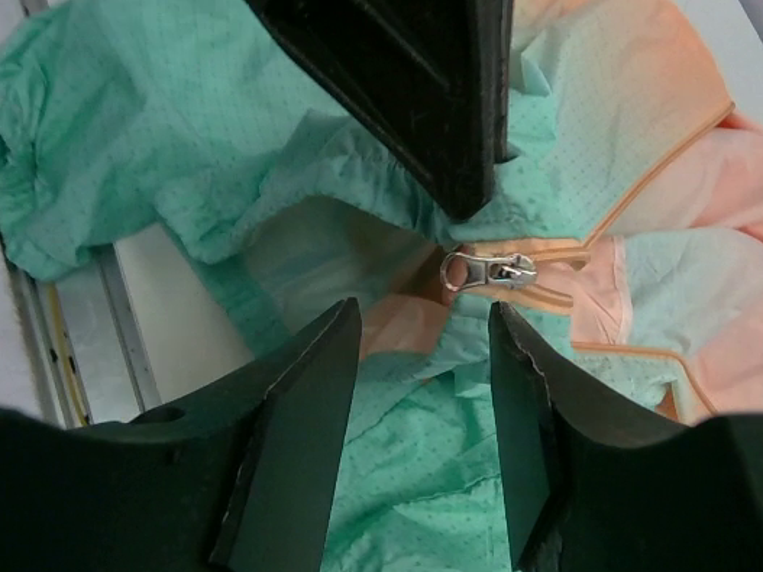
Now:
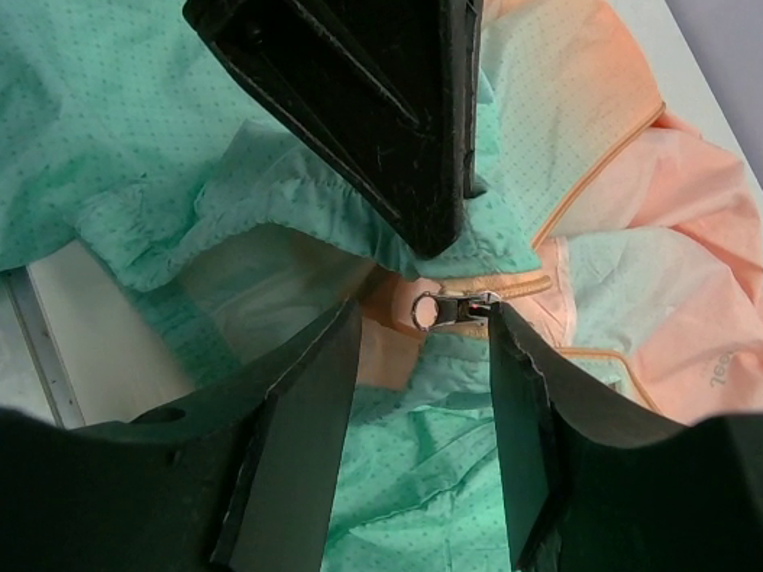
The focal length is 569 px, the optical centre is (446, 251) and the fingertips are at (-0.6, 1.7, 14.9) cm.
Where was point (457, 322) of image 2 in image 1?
[486, 283]
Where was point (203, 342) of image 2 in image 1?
[263, 320]
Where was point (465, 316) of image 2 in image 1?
[495, 278]
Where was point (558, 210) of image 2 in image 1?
[616, 208]
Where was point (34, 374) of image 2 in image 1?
[116, 342]
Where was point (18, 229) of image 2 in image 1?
[106, 208]
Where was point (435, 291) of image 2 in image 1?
[465, 253]
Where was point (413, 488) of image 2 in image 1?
[458, 474]
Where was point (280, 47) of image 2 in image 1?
[323, 19]
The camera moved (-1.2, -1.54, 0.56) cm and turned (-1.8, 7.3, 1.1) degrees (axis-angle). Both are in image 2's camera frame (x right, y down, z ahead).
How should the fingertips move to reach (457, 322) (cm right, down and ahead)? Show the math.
Match in image 1: (486, 283)
Lens distortion: small
Corrected for the turn = (486, 283) rotated by (1.8, -7.3, -1.1) degrees = (414, 265)
Parallax in y = 265 - 322 = -57 px
Pixels from centre = 265 - 251 = 14 px
Depth = (focal length * move down - pixels from centre * move ahead) / parallax = (569 * (-1.54) - 14 * 0.56) / (-57) = (-876.26 - 7.84) / (-57) = -884.1 / (-57) = 15.5 cm
Right of the camera = (x - centre x) * depth / focal length = (457 - 446) * 15.5 / 569 = 0.3 cm
Down from the camera = (y - centre y) * depth / focal length = (322 - 251) * 15.5 / 569 = 1.9 cm
Offset = (right, down, depth) - fingertips = (0.3, 1.9, 15.5) - (-0.6, 1.7, 14.9) = (0.9, 0.2, 0.6) cm
Between the fingers? yes
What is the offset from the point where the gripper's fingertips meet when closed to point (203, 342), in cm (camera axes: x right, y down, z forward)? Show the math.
Match in image 1: (263, 320)
Lens distortion: small
Corrected for the turn = (263, 320) rotated by (1.8, -7.3, -1.1) degrees = (181, 309)
Parallax in y = 309 - 342 = -33 px
Pixels from centre = 309 - 251 = 58 px
Depth = (focal length * move down - pixels from centre * move ahead) / parallax = (569 * (-1.54) - 58 * 0.56) / (-33) = (-876.26 - 32.48) / (-33) = -908.74 / (-33) = 27.5 cm
Right of the camera = (x - centre x) * depth / focal length = (203 - 446) * 27.5 / 569 = -11.7 cm
Down from the camera = (y - centre y) * depth / focal length = (342 - 251) * 27.5 / 569 = 4.4 cm
Offset = (right, down, depth) - fingertips = (-11.7, 4.4, 27.5) - (-0.6, 1.7, 14.9) = (-11.1, 2.7, 12.6) cm
Between the fingers? no
